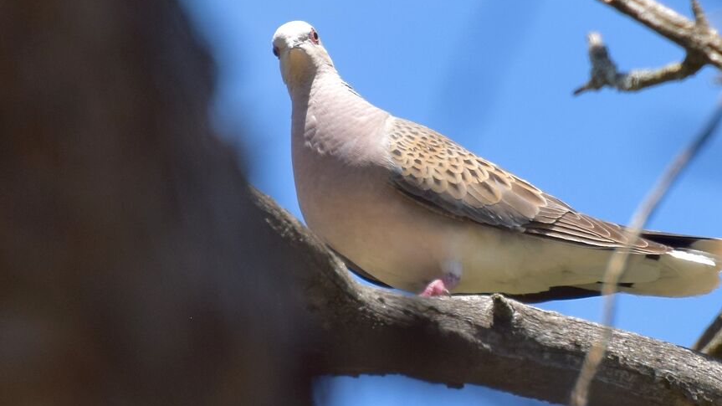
**Question:** Please tell me the depth of the bird as seen from the camera.
[a] 15.6 inches [b] 8.0 inches [c] 30.1 inches [d] 58.3 inches
**Answer:** c

